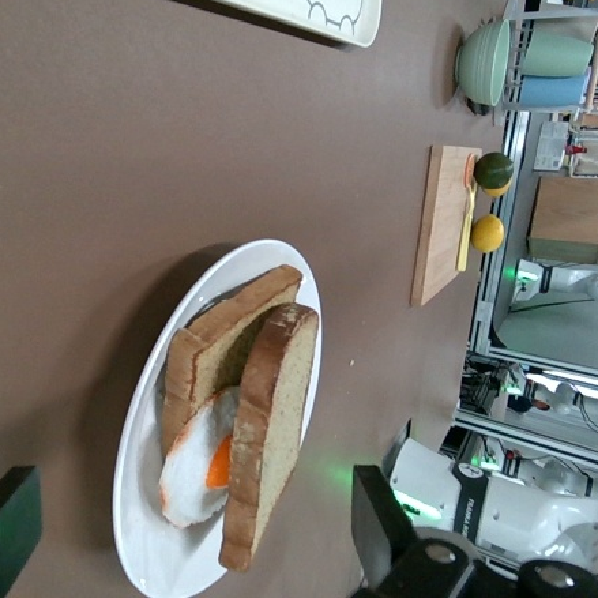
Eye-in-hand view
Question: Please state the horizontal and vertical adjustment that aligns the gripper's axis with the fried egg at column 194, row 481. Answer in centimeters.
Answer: 1.0 cm left and 6.4 cm down

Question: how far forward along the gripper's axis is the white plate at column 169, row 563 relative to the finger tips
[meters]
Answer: 0.132 m

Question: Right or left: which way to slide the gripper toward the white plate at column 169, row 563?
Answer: left

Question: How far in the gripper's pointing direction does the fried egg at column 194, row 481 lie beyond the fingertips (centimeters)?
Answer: 12.6 cm

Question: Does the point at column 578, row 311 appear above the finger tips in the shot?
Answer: yes

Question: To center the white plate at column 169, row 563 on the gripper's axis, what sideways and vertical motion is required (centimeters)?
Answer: 2.5 cm left and 11.6 cm down

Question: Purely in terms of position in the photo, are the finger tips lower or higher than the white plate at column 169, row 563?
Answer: higher

